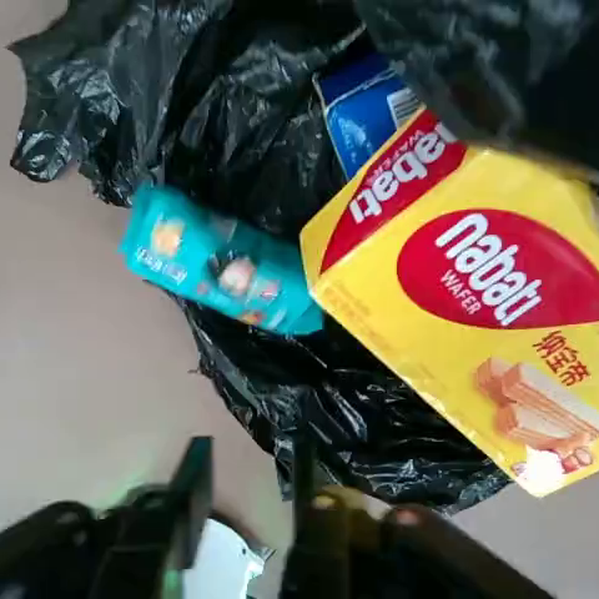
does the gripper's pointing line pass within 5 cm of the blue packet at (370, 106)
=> no
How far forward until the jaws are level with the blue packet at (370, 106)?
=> approx. 3.5 cm
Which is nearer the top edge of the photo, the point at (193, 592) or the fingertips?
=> the fingertips
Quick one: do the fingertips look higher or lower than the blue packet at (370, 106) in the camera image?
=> lower
